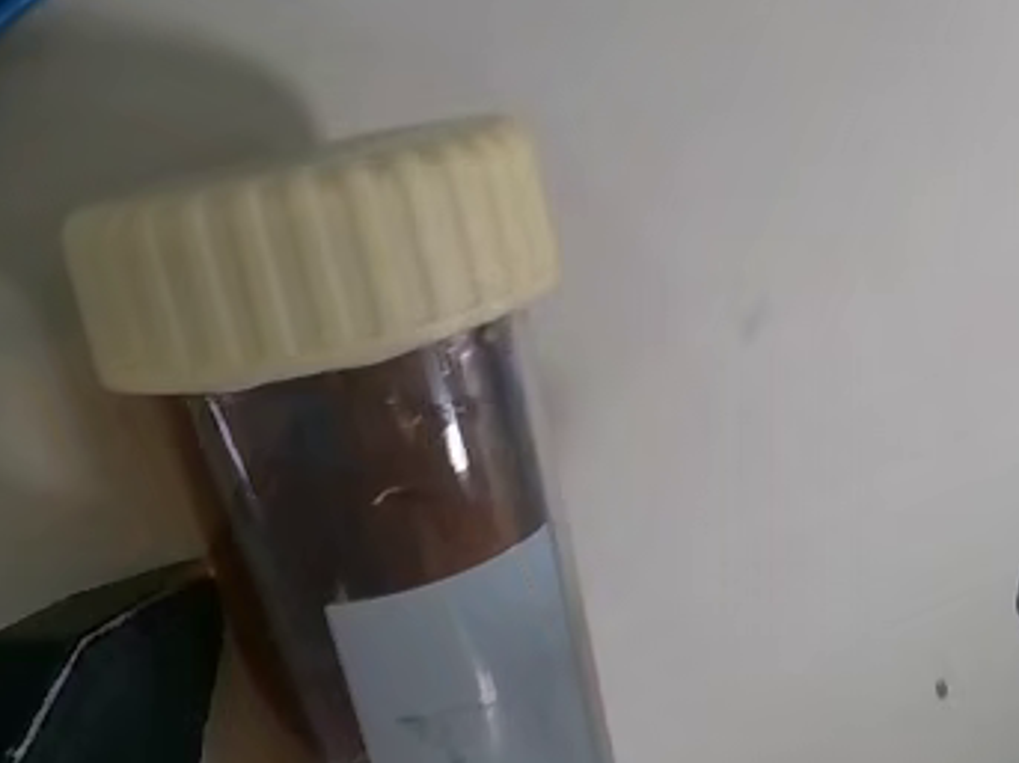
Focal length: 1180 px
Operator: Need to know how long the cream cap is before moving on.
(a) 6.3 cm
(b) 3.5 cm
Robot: b
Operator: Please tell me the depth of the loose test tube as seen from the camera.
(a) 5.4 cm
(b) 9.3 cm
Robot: b
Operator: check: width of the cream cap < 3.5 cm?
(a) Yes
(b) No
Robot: a
